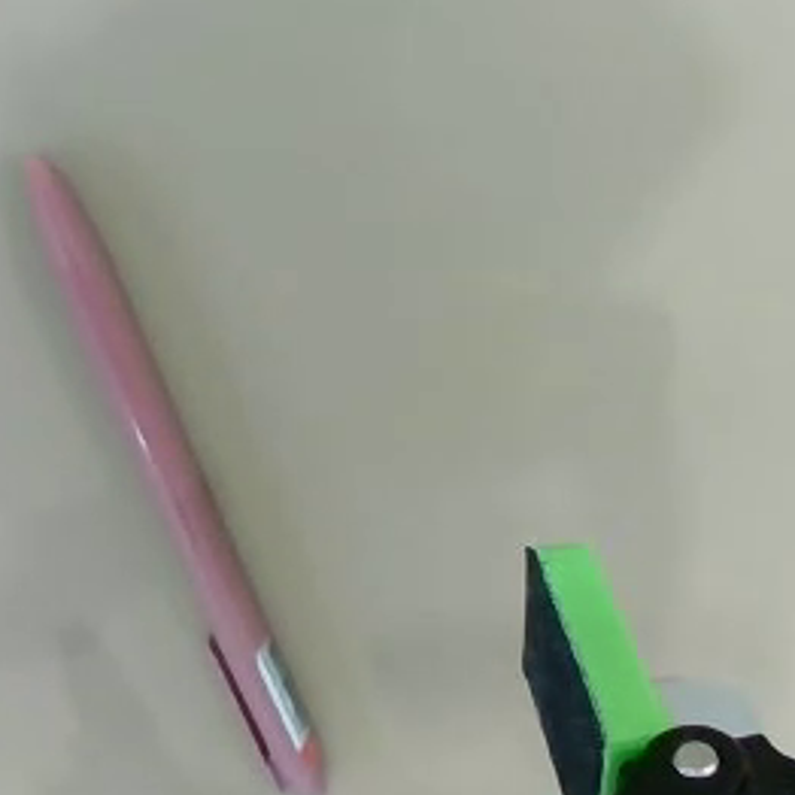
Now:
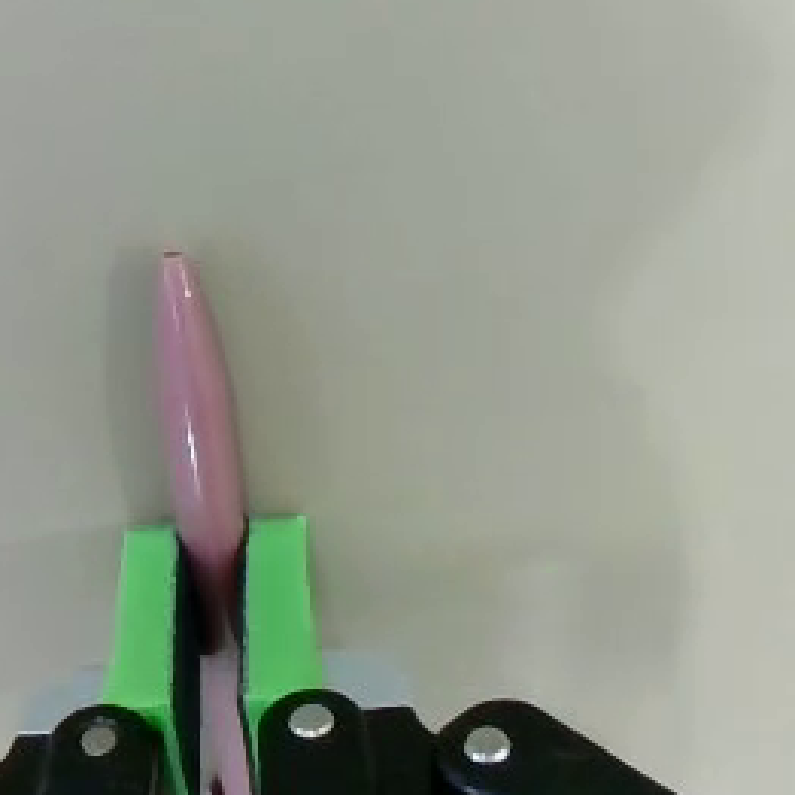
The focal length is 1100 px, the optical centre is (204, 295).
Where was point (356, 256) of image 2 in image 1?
[258, 153]
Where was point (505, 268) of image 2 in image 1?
[387, 152]
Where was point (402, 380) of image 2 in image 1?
[315, 259]
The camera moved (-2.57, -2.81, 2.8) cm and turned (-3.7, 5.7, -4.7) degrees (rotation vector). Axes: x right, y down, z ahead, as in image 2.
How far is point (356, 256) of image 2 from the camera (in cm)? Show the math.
Same point in image 1: (258, 153)
Lens distortion: small
Without the rotation = (258, 153) rotated by (3.7, -5.7, 4.7) degrees = (163, 81)
Shift in x = 163 - 356 = -193 px
Pixels from centre = 163 - 204 = -41 px
Depth = (focal length * move right - pixels from centre * move ahead) / shift = (1100 * (-2.57) - (-41) * 2.8) / (-193) = (-2827 - (-114.8)) / (-193) = -2712.2 / (-193) = 14.1 cm
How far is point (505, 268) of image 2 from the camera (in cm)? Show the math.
Same point in image 1: (387, 152)
Lens distortion: small
Without the rotation = (387, 152) rotated by (3.7, -5.7, 4.7) degrees = (291, 92)
Shift in x = 291 - 505 = -214 px
Pixels from centre = 291 - 204 = 87 px
Depth = (focal length * move right - pixels from centre * move ahead) / shift = (1100 * (-2.57) - 87 * 2.8) / (-214) = (-2827 - 243.6) / (-214) = -3070.6 / (-214) = 14.3 cm
